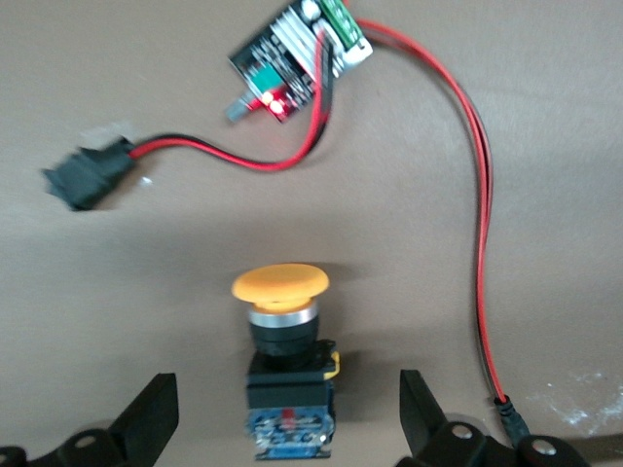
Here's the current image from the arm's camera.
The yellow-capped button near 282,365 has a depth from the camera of 156 millimeters.
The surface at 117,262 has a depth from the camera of 177 millimeters.
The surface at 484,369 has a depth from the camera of 176 millimeters.
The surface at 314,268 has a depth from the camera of 167 millimeters.
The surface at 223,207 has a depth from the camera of 172 millimeters.
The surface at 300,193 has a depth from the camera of 169 millimeters.
